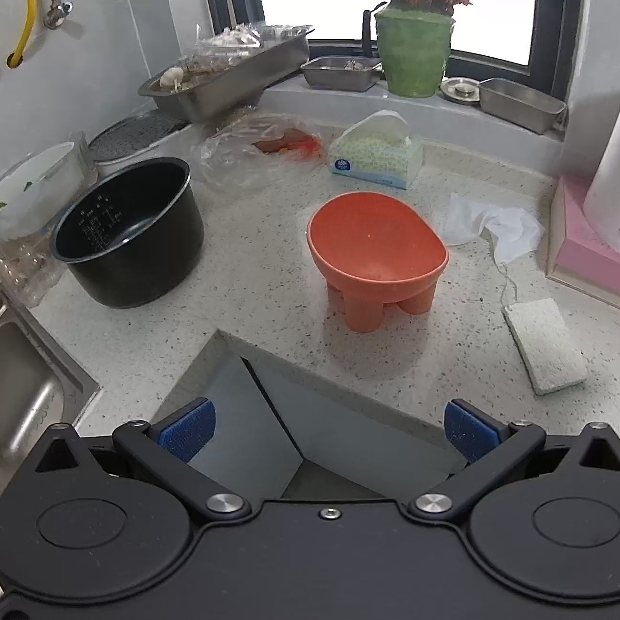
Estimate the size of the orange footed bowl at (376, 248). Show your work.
True size ~ 14.4 cm
Opposite edges: (348, 192), (410, 314)
Size in the image = sqrt((410 - 348)**2 + (314 - 192)**2) = 137 px
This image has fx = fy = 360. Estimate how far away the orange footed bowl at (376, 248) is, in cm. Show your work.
Distance from the camera = focal length * true size / size in the image = 360 * 14.4 / 137 = 37.8 cm
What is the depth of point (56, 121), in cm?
49.6
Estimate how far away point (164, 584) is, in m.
0.04
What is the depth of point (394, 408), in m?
0.31
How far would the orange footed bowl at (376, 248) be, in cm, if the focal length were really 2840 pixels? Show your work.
Distance from the camera = focal length * true size / size in the image = 2840 * 14.4 / 137 = 298.5 cm
